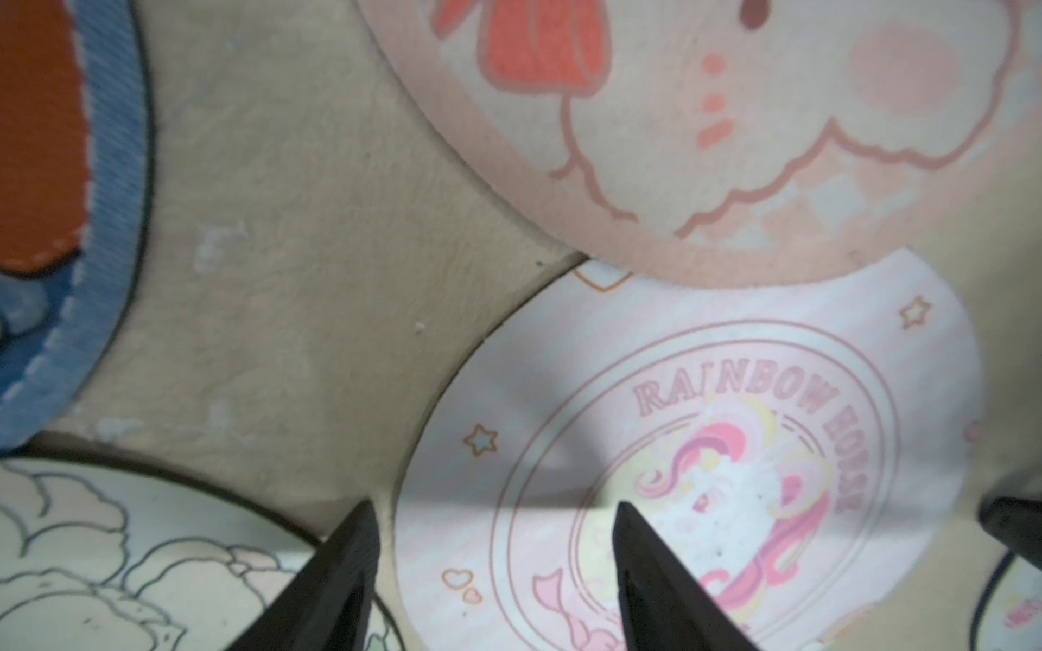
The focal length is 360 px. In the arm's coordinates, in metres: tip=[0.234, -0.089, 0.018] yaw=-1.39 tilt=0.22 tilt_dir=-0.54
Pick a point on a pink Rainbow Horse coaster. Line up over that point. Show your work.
Pink Rainbow Horse coaster: at (704, 429)
Where the gripper would land: (507, 508)
Offset right in the image ≈ 0.054 m
Offset up in the image ≈ 0.020 m
Image right, in the arm's axes = (cos(yaw), sin(yaw)) = (cos(-1.39), sin(-1.39)) = (0.180, -0.984)
Image up, in the arm's axes = (-sin(yaw), cos(yaw)) = (0.984, 0.180)
Move = offset right × image right + offset up × image up = 0.054 × (0.180, -0.984) + 0.020 × (0.984, 0.180) = (0.029, -0.050) m
New position = tip + move = (0.234, -0.089) + (0.029, -0.050) = (0.263, -0.139) m
Length of the move = √(0.029² + (-0.050)²) = 0.058 m
Lined up to begin with (within 0.02 m)? 0.058 ≥ 0.02, so no
